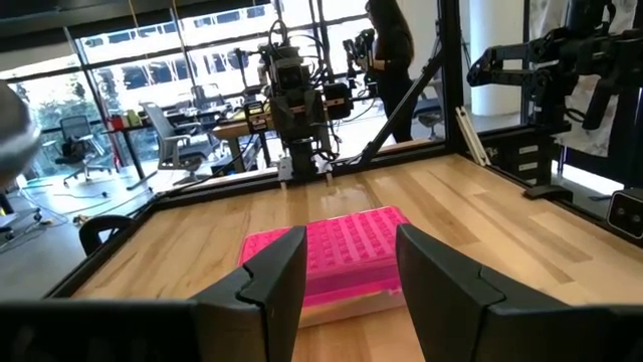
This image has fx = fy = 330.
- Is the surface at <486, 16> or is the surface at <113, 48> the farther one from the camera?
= surface at <113, 48>
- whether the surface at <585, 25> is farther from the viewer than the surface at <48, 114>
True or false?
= False.
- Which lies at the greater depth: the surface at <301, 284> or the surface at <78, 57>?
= surface at <78, 57>
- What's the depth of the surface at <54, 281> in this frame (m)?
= 2.27
